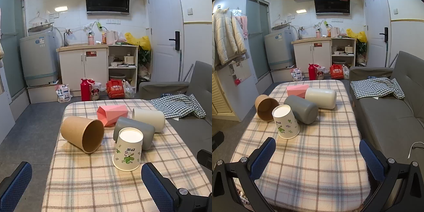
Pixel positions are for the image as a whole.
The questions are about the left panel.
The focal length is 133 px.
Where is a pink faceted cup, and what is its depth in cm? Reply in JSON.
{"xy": [112, 114], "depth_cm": 42.5}
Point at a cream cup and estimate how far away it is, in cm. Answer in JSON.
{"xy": [148, 116], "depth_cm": 36.8}
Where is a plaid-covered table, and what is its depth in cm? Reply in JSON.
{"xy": [102, 204], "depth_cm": 22.6}
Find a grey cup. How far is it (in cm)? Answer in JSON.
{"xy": [147, 132], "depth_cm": 30.7}
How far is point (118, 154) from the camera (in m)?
0.29
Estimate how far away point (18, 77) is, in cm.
171.8
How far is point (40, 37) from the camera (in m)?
1.49
